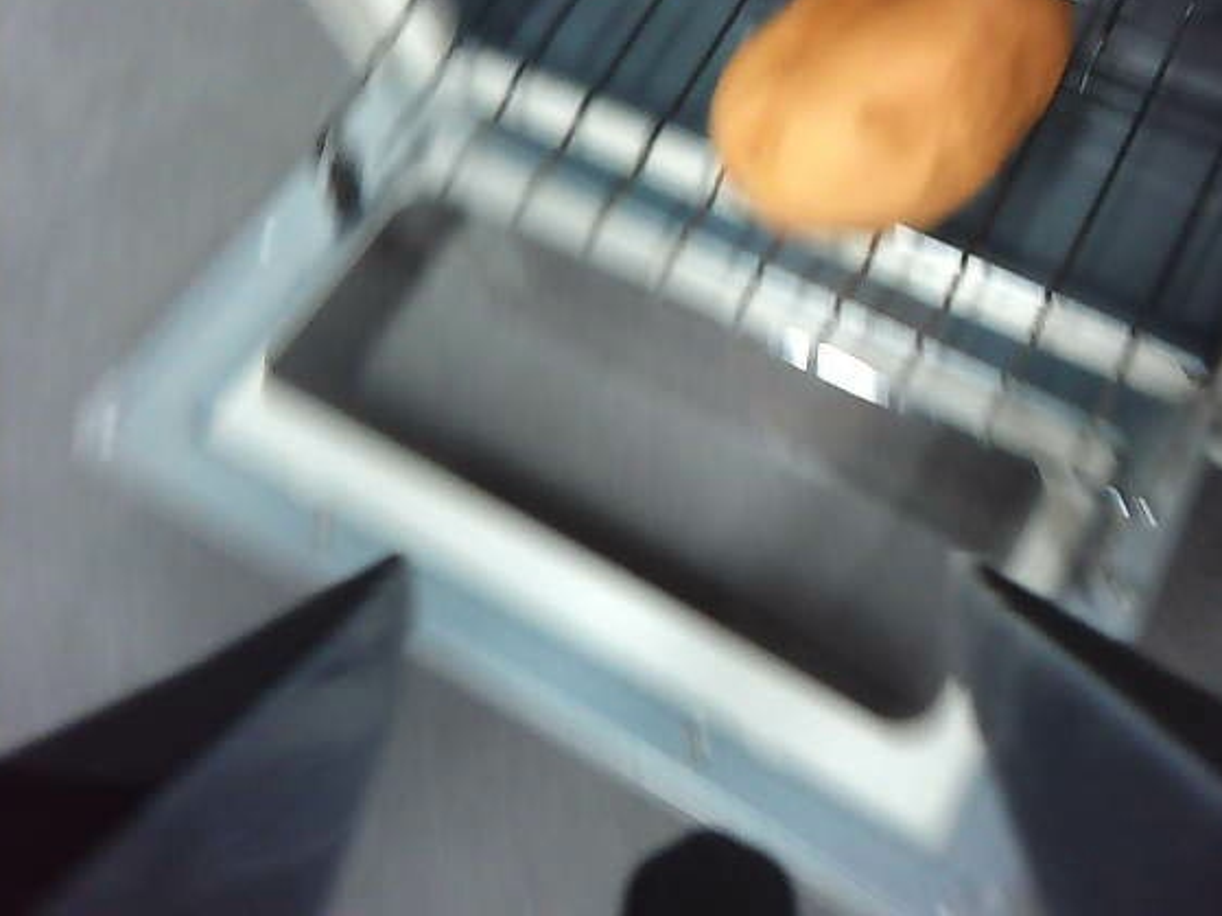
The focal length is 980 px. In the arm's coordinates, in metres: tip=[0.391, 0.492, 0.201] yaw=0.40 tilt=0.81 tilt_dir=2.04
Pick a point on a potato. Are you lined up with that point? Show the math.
Potato: at (890, 79)
Going straight down, the gripper lands at: (726, 702)
Gap right in the image ≈ 0.039 m
Gap up in the image ≈ 0.121 m
Image right, in the arm's axes = (cos(yaw), sin(yaw)) = (cos(0.40), sin(0.40)) = (0.921, 0.389)
Image up, in the arm's axes = (-sin(yaw), cos(yaw)) = (-0.389, 0.921)
Move = gap right * image right + gap up * image up = 0.039 * (0.921, 0.389) + 0.121 * (-0.389, 0.921) = (-0.011, 0.127) m
Target = tip + move = (0.391, 0.492) + (-0.011, 0.127) = (0.380, 0.619) m
Distance to move = sqrt((-0.011)^2 + 0.127^2) = 0.127 m
Lined up (within 0.02 m)? 0.127 >= 0.02, so no
